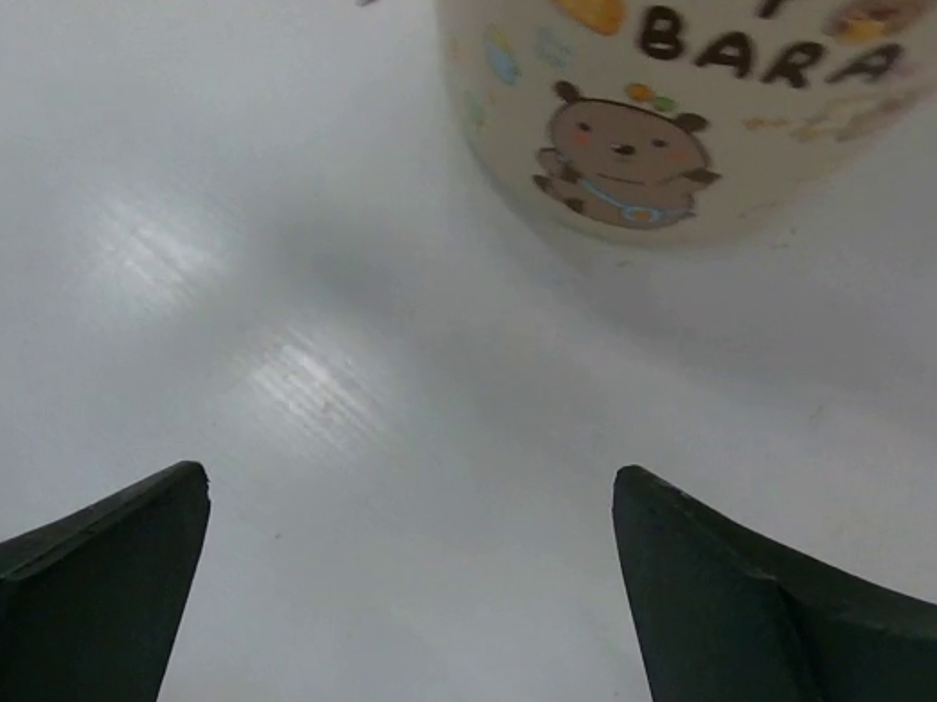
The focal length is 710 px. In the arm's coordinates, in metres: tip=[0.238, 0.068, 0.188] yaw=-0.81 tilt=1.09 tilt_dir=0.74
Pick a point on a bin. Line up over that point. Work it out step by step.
Bin: pixel (691, 108)
Going straight down, the gripper lands at: (410, 514)
Gap right in the picture: about 0.086 m
Gap up in the picture: about 0.118 m
Picture right, in the arm's axes = (cos(yaw), sin(yaw)) = (cos(-0.81), sin(-0.81)) = (0.689, -0.724)
Picture up, in the arm's axes = (-sin(yaw), cos(yaw)) = (0.724, 0.689)
Move = gap right * picture right + gap up * picture up = 0.086 * (0.689, -0.724) + 0.118 * (0.724, 0.689) = (0.145, 0.019) m
Target = tip + move = (0.238, 0.068) + (0.145, 0.019) = (0.383, 0.087) m
Distance to move = sqrt(0.145^2 + 0.019^2) = 0.146 m
Lined up to begin with (within 0.02 m)? 0.146 >= 0.02, so no
